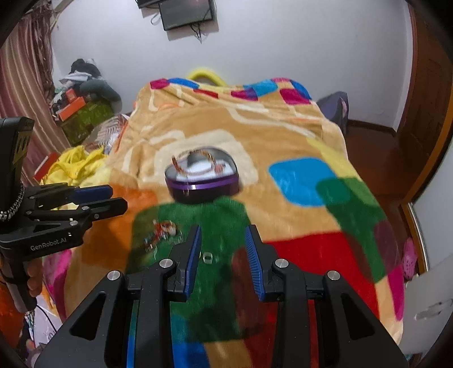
From this photo, how wide is the box? A rough figure will do. Write numbers in words.
ten centimetres
Please estimate how far the tangled jewelry at pixel (x=163, y=230) lies from the box at pixel (x=202, y=188). A rough figure will do. Write numbers in words.
seven centimetres
